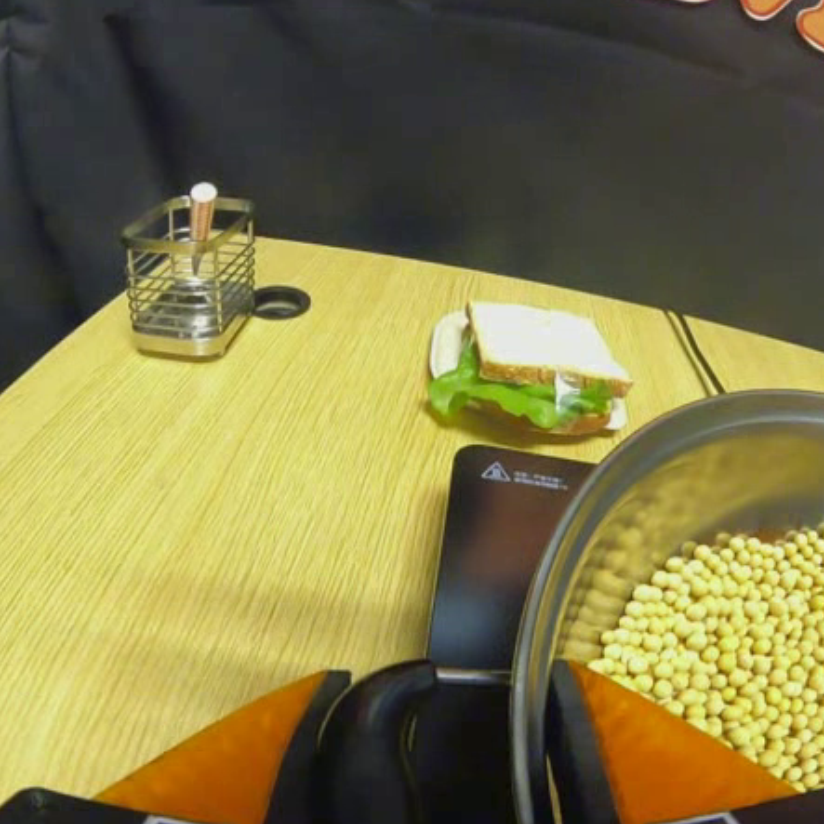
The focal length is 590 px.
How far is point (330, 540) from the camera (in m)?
0.287
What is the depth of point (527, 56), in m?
0.477
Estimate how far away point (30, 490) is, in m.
0.273
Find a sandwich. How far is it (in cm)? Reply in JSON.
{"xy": [527, 365], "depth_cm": 38.0}
